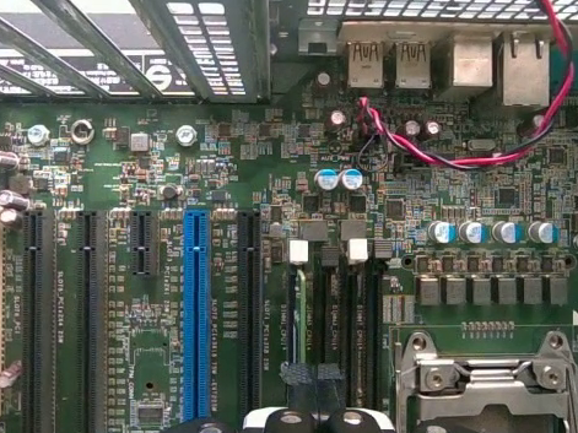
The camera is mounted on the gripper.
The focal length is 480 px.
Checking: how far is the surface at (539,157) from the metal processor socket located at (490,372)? I get 3.5 inches.
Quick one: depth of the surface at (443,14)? Estimated at 6.1 inches.
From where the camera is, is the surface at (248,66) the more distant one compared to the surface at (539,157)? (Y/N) N
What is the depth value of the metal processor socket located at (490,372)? I'd estimate 7.7 inches.
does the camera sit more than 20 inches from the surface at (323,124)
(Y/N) N
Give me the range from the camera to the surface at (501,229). Estimated at 7.5 inches.
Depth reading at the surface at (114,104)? Somewhere near 7.6 inches.
